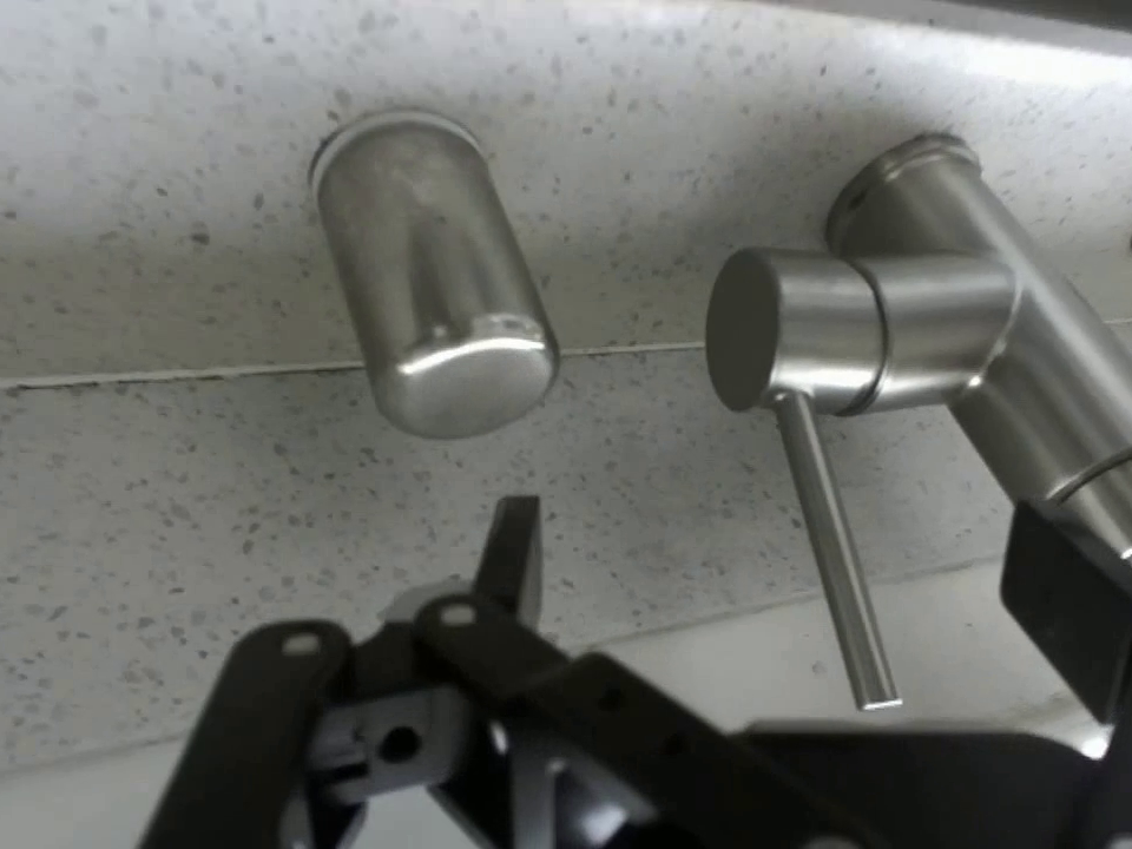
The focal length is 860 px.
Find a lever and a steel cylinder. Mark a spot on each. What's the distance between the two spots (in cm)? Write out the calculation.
Lever: at (836, 552), depth ≈ 20.2 cm
Steel cylinder: at (432, 271), depth ≈ 18.2 cm
Gap in the image plane ≈ 11.0 cm
Depth gap = 20.2 - 18.2 = 2.0 cm
Total distance = sqrt(gap in the image plane^2 + depth gap^2) = sqrt(11.0^2 + 2.0^2) = 11.2 cm
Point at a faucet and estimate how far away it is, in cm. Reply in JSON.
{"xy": [1051, 355], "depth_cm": 23.2}
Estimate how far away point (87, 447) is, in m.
0.223
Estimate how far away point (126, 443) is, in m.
0.227
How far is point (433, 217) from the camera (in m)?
0.190
